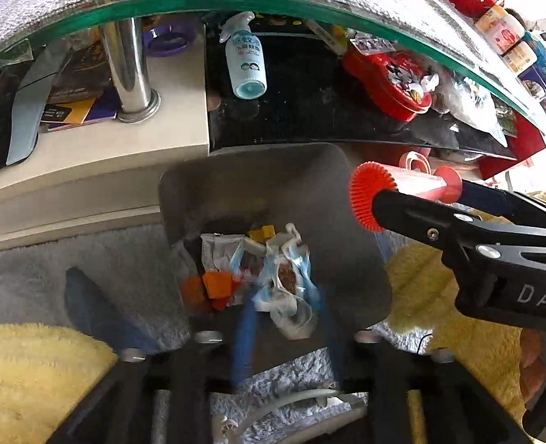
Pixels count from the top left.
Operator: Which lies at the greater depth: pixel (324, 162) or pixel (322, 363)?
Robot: Pixel (322, 363), it's more distant.
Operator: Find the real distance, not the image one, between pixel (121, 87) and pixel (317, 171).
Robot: About 230 mm, straight-line.
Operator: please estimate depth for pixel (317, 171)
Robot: About 286 mm from the camera.
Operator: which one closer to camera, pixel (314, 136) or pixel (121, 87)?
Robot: Pixel (121, 87) is in front.
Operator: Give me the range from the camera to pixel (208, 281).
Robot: Approximately 375 mm.
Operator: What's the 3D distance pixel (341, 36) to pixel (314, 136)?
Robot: That's roughly 186 mm.
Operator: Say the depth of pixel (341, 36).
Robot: Pixel (341, 36) sits about 297 mm away.
